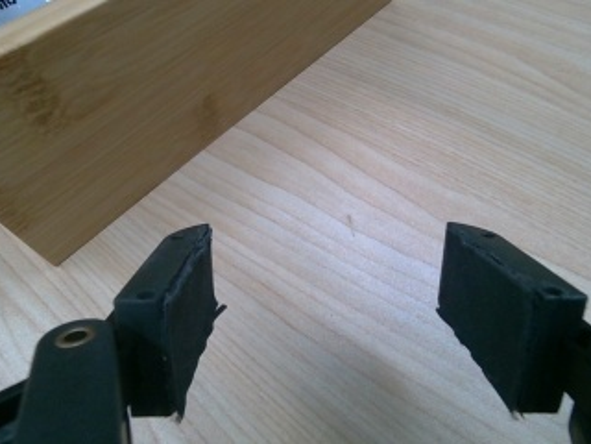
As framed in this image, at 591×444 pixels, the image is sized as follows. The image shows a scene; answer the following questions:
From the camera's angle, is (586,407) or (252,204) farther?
(252,204)

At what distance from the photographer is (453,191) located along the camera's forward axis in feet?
0.535

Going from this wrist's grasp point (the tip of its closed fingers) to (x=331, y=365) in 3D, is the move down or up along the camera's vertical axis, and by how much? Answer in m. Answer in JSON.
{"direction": "down", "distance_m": 0.039}

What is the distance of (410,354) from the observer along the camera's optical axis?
0.426 feet

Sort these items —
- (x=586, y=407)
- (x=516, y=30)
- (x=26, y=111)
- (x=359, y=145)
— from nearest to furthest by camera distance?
(x=586, y=407), (x=26, y=111), (x=359, y=145), (x=516, y=30)

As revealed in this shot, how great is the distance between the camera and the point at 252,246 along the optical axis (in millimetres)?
153

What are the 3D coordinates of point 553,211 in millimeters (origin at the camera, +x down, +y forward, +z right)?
(-4, 156, 100)

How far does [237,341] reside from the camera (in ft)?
0.440

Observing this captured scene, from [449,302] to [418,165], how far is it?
94 millimetres

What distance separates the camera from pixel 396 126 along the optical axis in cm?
18.3

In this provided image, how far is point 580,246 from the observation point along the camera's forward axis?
0.148 m

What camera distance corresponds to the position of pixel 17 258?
154mm

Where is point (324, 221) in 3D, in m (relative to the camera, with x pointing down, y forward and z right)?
(0.000, 0.158, 0.011)

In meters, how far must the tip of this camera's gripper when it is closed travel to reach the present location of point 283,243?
0.043

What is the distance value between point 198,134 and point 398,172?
86 mm

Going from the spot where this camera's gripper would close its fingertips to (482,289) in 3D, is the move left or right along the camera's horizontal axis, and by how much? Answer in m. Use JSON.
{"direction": "right", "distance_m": 0.028}

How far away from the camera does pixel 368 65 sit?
8.15 inches

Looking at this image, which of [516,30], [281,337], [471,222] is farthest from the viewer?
[516,30]

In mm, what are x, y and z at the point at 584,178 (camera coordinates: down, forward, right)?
(-18, 164, 118)

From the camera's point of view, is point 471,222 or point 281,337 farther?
point 471,222

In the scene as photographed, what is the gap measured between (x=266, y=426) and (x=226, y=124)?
0.125 meters

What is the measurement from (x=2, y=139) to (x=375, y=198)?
0.126m

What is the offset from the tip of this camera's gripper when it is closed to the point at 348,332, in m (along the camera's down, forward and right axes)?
(0.030, 0.022, 0.009)

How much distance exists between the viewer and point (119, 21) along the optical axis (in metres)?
0.119

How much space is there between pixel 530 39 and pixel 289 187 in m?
0.159

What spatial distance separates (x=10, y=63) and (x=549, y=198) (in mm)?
187

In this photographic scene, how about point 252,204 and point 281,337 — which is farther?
point 252,204
